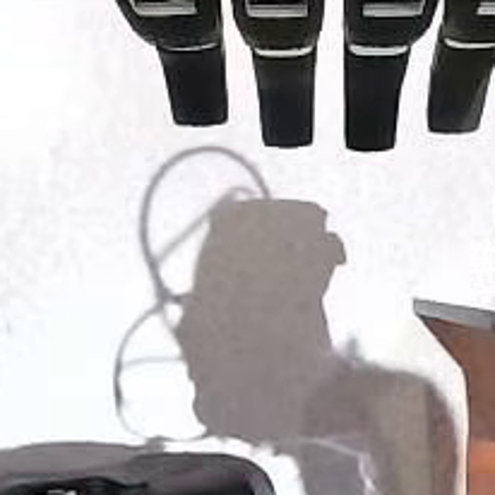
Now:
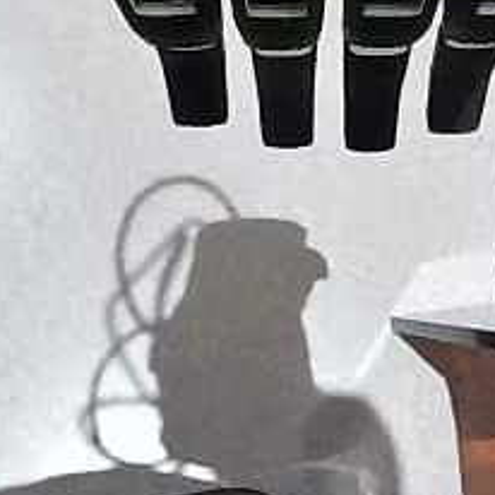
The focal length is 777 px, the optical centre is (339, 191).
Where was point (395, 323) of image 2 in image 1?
[418, 306]
